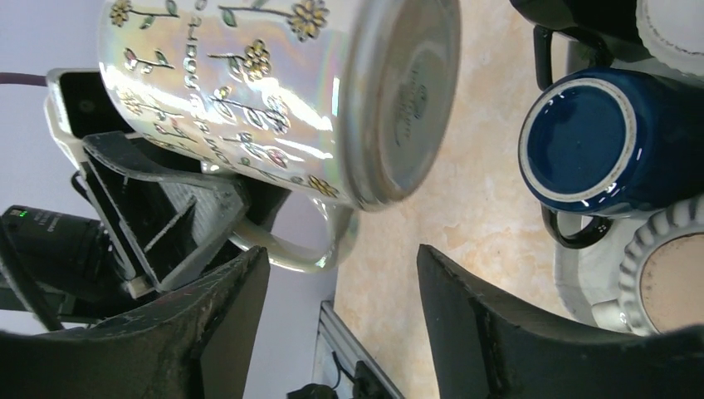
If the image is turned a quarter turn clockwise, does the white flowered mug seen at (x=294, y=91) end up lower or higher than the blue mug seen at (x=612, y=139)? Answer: higher
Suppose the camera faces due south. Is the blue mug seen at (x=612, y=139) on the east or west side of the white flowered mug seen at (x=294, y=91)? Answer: west
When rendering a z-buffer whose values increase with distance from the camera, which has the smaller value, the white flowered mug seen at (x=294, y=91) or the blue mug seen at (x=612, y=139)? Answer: the white flowered mug
